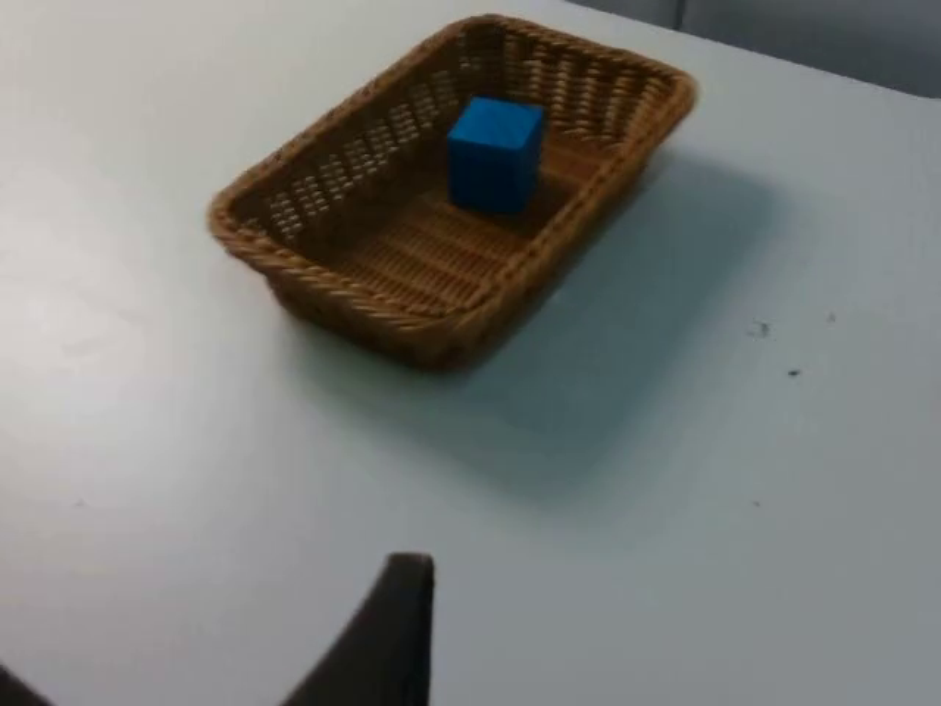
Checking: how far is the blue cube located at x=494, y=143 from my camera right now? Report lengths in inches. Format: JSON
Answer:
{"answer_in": 22}
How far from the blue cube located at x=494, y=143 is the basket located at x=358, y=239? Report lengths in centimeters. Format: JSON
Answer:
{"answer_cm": 11}
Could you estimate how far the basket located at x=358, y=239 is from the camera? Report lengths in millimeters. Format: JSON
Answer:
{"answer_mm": 596}
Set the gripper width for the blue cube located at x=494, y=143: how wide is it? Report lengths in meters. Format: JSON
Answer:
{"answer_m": 0.06}
